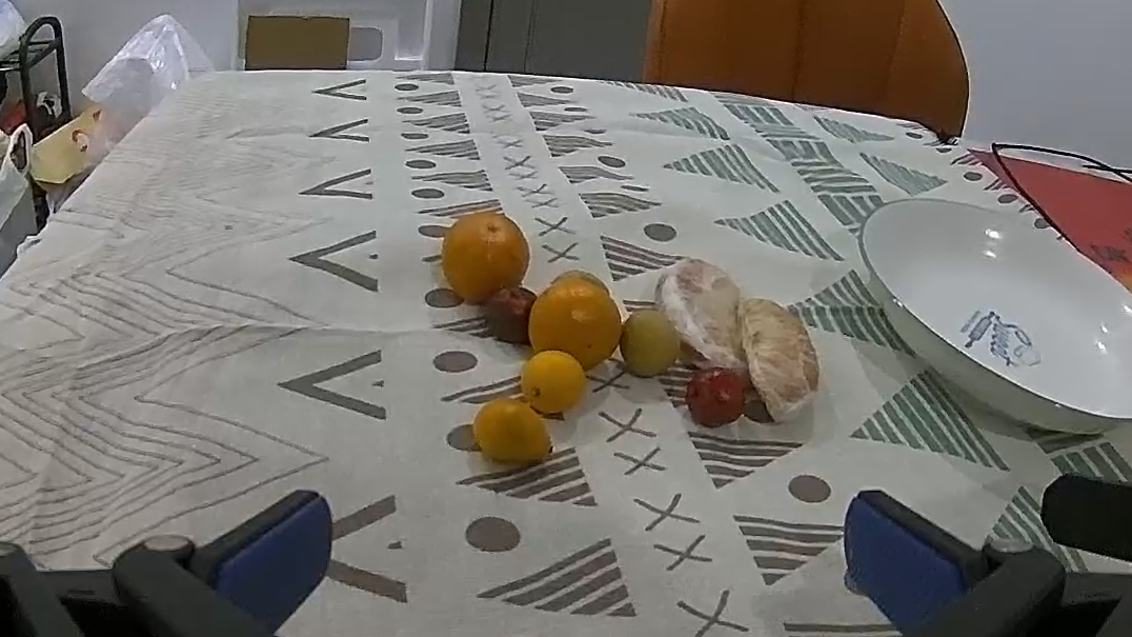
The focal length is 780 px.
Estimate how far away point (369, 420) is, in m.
0.285
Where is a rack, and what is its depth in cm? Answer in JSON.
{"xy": [46, 35], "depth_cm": 141.2}
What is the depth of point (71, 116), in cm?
155.6
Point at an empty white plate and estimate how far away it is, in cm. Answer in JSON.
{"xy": [1116, 389], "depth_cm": 36.0}
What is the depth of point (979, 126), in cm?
128.7
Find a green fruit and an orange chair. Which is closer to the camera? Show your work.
Green fruit: at (650, 341), depth ~ 32.5 cm
Orange chair: at (801, 20), depth ~ 91.5 cm
Compare the depths: 32.5 < 91.5
Answer: green fruit
